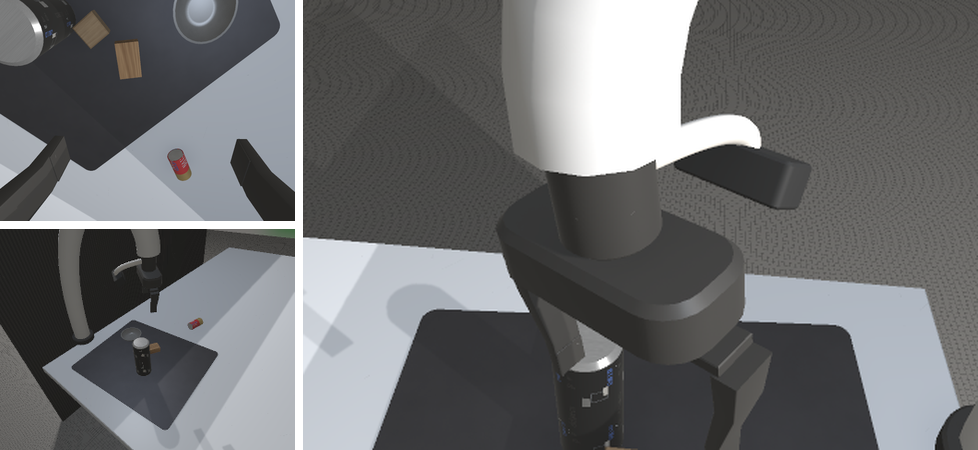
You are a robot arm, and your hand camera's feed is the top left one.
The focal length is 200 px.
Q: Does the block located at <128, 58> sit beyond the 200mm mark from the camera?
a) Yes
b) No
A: a
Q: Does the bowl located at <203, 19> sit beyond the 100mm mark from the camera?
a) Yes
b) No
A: a
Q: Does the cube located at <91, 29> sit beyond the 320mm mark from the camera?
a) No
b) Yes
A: a
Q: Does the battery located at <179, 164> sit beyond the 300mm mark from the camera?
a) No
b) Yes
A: b
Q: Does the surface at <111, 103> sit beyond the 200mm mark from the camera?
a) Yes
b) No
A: a
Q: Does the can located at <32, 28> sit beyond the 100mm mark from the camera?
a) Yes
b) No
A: a
